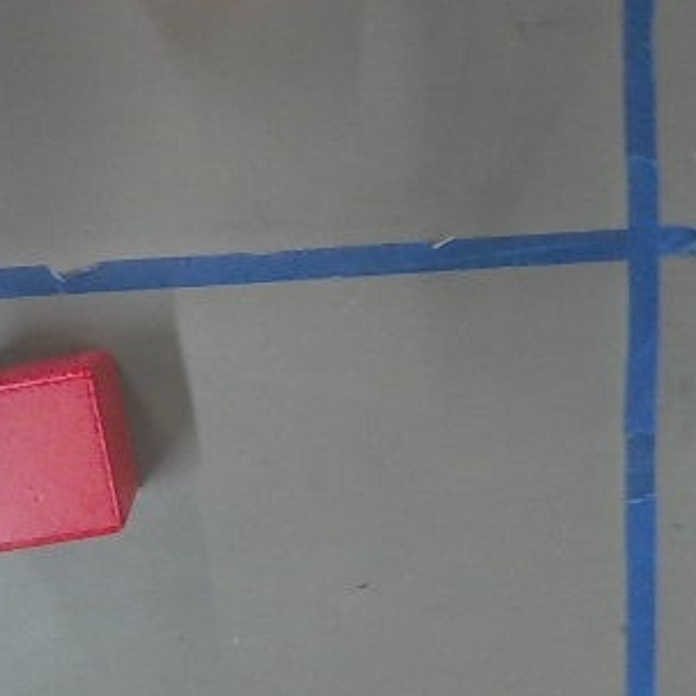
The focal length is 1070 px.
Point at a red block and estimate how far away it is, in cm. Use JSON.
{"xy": [37, 453], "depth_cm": 30.5}
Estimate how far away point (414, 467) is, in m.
0.354
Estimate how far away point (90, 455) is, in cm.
30.4
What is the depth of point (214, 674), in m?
0.369
